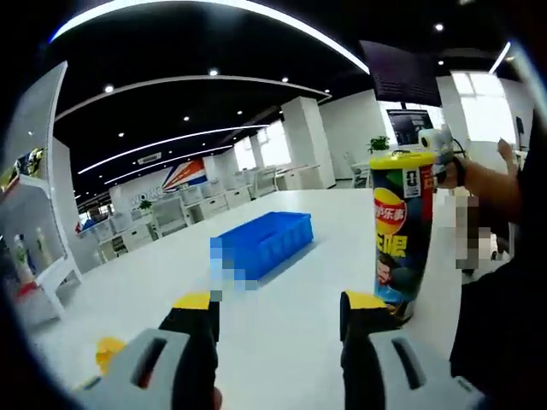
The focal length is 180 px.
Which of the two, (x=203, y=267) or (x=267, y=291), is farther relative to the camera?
(x=203, y=267)

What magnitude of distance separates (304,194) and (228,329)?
0.941 meters

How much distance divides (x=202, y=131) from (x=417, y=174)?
575.5 centimetres

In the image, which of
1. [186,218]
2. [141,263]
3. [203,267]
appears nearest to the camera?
[203,267]

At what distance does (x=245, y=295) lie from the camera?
31.7cm

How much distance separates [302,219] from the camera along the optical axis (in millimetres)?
459

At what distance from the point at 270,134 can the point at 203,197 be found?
385.5 centimetres

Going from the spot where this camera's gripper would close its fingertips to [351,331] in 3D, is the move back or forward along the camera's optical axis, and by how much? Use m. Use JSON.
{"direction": "back", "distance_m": 0.060}

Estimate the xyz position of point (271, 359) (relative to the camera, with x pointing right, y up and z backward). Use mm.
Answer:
(-10, -196, -172)

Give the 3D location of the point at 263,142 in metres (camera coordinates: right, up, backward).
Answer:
(-0.511, 2.138, -5.612)

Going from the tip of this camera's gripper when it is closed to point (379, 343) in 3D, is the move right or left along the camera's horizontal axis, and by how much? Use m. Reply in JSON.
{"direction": "right", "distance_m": 0.044}

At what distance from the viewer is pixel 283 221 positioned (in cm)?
54.6

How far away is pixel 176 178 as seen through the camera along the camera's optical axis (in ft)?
17.686

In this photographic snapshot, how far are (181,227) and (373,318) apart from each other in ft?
8.115

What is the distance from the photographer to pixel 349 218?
0.571 m

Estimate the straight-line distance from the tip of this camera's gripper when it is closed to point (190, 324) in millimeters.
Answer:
73

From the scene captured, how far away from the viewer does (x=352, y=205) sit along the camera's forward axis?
68.7 centimetres

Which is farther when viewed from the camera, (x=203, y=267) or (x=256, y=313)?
(x=203, y=267)

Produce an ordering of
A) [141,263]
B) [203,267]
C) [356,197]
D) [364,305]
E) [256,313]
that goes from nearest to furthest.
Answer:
[364,305]
[256,313]
[203,267]
[141,263]
[356,197]

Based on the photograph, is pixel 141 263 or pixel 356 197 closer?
pixel 141 263

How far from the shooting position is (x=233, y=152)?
6001 millimetres

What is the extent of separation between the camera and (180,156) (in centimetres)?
529.3

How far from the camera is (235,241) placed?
0.493m

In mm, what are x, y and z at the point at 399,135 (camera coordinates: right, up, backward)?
(668, 402, -779)

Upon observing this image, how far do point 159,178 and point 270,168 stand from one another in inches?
183.31

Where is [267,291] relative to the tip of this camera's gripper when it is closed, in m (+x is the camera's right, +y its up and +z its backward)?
(-0.019, -0.111, -0.195)

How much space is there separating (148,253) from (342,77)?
188.88 inches
